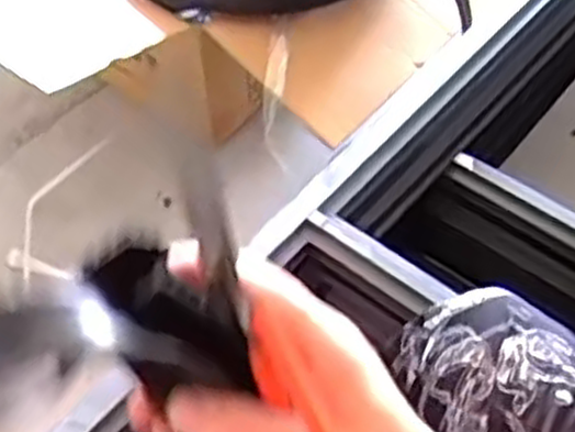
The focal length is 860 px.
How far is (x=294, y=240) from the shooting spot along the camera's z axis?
77.6 centimetres

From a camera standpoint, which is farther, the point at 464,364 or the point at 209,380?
the point at 464,364

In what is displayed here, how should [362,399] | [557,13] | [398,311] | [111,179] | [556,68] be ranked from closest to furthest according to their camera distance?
[362,399] < [398,311] < [557,13] < [556,68] < [111,179]

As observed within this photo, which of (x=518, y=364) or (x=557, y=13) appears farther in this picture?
(x=557, y=13)

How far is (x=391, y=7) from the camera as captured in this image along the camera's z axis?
47.11 inches

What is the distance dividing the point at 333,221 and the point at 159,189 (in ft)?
1.911

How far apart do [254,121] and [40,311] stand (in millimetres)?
998

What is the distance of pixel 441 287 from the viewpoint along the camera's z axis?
0.725m

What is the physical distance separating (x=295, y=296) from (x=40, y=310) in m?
0.093

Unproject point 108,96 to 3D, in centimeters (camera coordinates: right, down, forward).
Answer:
(-30.3, -20.2, 143.8)

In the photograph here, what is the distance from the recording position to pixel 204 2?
1.145 metres

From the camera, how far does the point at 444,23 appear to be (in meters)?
1.234

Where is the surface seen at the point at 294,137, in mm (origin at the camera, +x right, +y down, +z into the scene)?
(9, -102, 1116)

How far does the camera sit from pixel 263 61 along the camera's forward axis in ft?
3.673

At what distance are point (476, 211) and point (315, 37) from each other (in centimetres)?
40.0

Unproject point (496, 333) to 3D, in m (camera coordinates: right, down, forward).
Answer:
(0.129, 0.072, 0.532)

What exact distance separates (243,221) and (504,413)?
70.6 centimetres

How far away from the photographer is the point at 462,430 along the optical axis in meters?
0.525

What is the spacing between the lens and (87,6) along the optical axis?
3.704ft

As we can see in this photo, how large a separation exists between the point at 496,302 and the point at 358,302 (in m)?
0.242

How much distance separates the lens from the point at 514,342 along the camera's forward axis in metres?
0.524

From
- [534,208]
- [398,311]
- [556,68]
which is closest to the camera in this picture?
[398,311]

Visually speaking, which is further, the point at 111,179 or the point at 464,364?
the point at 111,179
